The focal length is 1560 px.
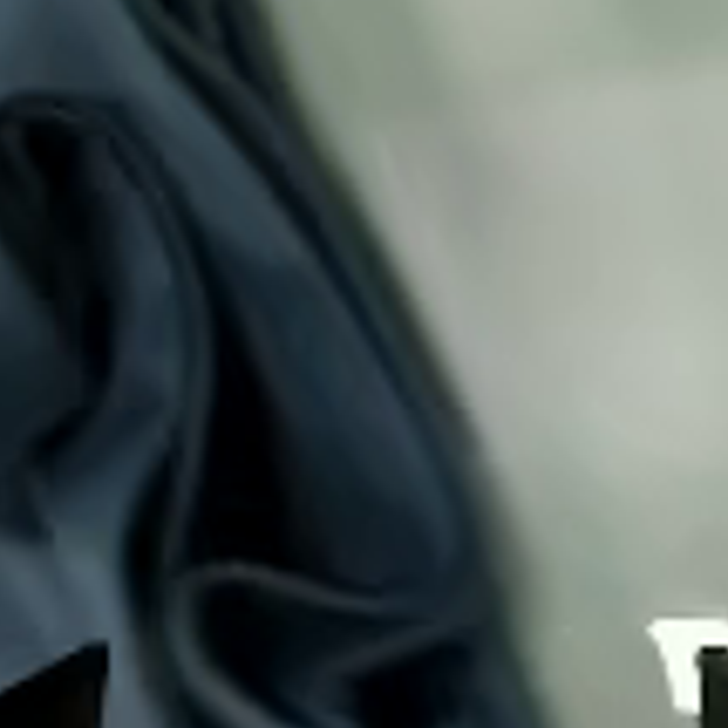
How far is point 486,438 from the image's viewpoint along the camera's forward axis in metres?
0.188

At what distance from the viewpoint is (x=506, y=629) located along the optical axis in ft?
0.656

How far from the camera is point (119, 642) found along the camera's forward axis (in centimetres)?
19.2

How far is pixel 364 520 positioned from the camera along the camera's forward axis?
0.190 meters

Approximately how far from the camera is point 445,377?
0.187 meters
